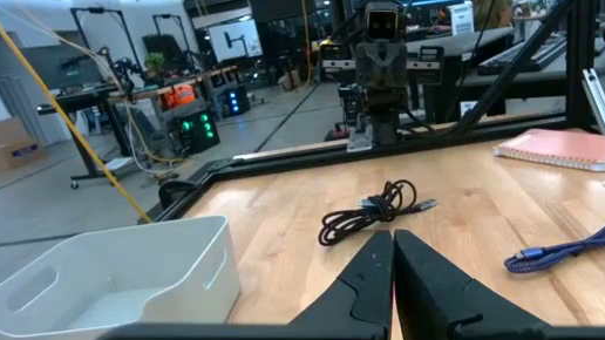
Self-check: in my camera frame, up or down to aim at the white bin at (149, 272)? down
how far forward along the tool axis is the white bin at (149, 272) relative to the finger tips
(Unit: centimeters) about 27.6 centimetres
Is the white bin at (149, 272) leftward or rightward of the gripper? left
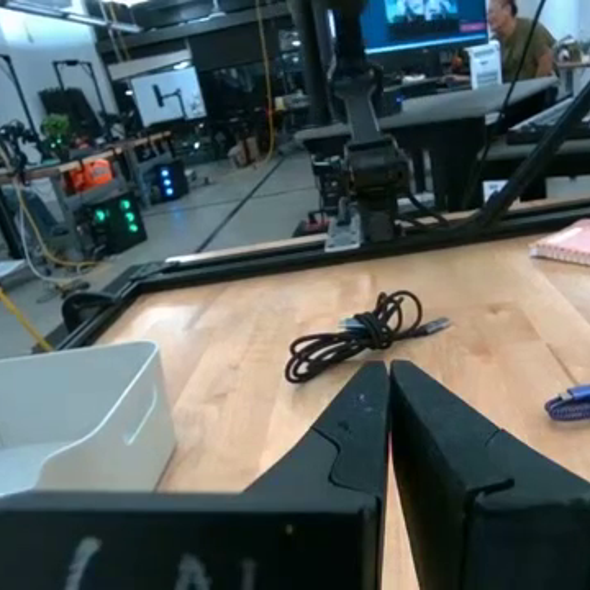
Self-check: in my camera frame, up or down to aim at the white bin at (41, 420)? down
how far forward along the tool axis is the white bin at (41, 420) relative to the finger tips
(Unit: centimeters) about 27.7 centimetres
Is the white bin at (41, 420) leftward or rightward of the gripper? left
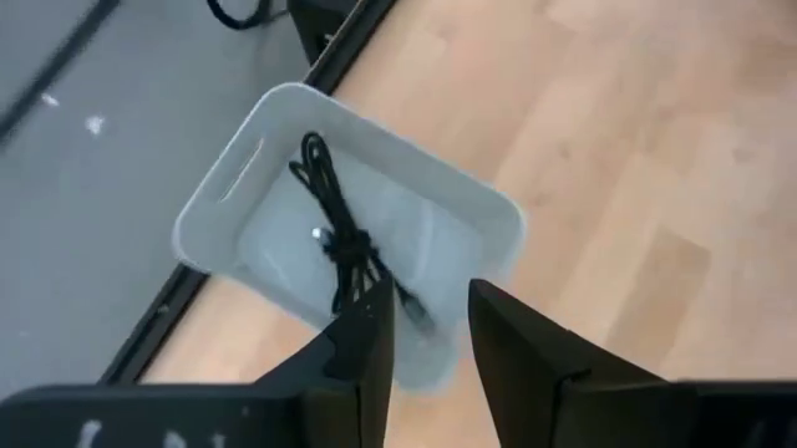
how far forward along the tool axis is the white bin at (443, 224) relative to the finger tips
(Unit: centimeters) about 20.9 centimetres
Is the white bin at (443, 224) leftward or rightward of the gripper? right
